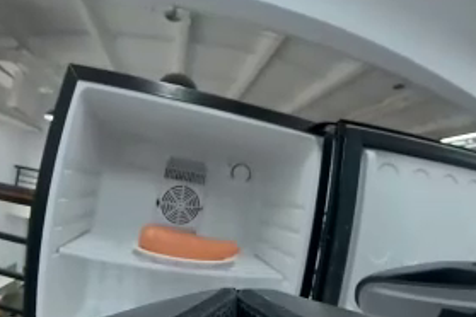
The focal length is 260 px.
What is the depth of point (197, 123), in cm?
40.8
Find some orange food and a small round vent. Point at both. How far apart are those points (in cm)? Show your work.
Orange food: pixel (157, 239), depth ≈ 38.3 cm
Small round vent: pixel (179, 203), depth ≈ 52.9 cm
Difference across the image ≈ 3.5 cm
Depth difference = 52.9 - 38.3 = 14.6 cm
Straight-line distance = √(difference across the image² + depth difference²) = √(3.5² + 14.6²) = 15.0 cm
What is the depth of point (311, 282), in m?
0.371
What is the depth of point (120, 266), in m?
0.497
